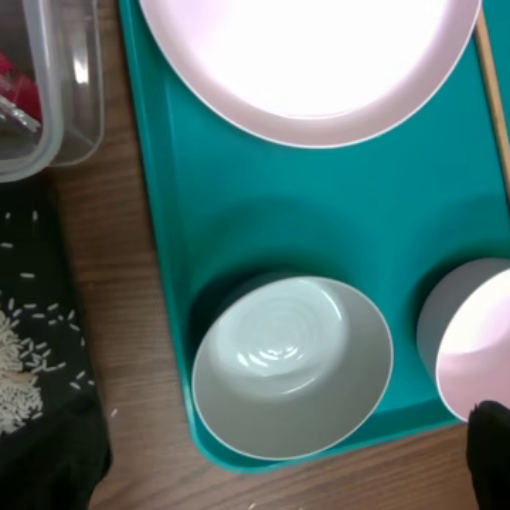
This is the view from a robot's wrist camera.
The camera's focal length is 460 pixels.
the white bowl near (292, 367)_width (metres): 0.119
